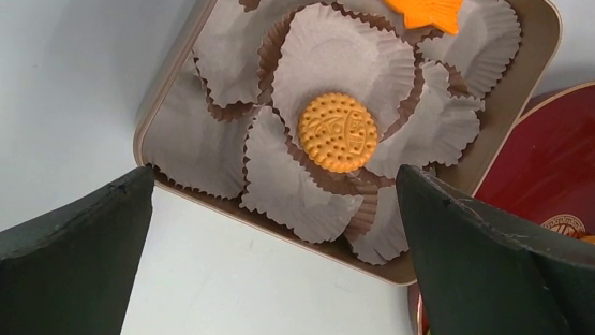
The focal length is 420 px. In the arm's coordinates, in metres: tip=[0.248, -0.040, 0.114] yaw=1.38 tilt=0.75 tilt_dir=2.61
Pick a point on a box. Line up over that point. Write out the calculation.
Box: pixel (540, 25)
Where the gripper would land: (229, 130)
Gap right in the picture ≈ 0.184 m
Gap up in the picture ≈ 0.056 m
Picture right, in the arm's axes = (cos(yaw), sin(yaw)) = (cos(1.38), sin(1.38)) = (0.190, 0.982)
Picture up, in the arm's axes = (-sin(yaw), cos(yaw)) = (-0.982, 0.190)
Move = gap right × picture right + gap up × picture up = 0.184 × (0.190, 0.982) + 0.056 × (-0.982, 0.190) = (-0.020, 0.191) m
Target = tip + move = (0.248, -0.040) + (-0.020, 0.191) = (0.228, 0.151) m
Distance to move = √((-0.020)² + 0.191²) = 0.192 m
Lined up already (within 0.02 m)? 0.192 ≥ 0.02, so no
